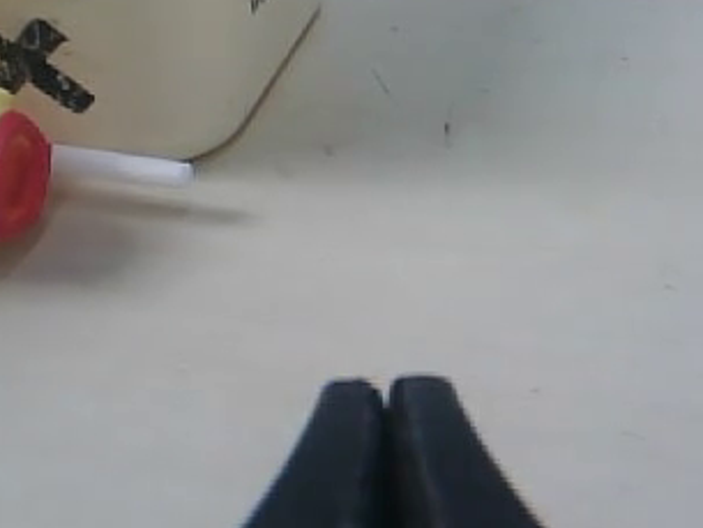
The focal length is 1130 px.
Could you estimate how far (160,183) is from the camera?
1.665 ft

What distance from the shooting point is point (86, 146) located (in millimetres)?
506

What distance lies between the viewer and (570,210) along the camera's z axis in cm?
47.8

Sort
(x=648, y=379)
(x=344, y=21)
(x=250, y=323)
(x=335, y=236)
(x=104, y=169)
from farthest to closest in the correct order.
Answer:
(x=344, y=21)
(x=104, y=169)
(x=335, y=236)
(x=250, y=323)
(x=648, y=379)

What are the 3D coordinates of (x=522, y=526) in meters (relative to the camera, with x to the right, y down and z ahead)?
(0.013, 0.020, 0.088)

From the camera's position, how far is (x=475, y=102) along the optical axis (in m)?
0.555

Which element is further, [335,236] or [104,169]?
[104,169]

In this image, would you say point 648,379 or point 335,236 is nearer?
point 648,379

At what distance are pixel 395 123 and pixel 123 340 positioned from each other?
7.21 inches

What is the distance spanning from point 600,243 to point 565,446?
0.114 meters

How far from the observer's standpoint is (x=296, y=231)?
1.556ft

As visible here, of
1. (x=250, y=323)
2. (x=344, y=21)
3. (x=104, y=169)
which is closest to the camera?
(x=250, y=323)

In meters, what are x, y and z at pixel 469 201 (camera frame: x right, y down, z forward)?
(0.051, -0.027, 0.486)

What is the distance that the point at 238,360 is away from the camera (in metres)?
0.413

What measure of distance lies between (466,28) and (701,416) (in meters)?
0.308

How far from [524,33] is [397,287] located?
0.234 metres

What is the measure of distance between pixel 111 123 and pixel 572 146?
208mm

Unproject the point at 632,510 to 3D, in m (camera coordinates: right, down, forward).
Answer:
(0.085, 0.074, 0.352)

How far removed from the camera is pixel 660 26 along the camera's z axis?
24.19 inches

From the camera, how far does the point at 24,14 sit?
46.8 centimetres

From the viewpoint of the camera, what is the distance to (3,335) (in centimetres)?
43.0

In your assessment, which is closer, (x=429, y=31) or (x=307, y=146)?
(x=307, y=146)

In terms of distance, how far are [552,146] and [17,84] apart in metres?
0.240
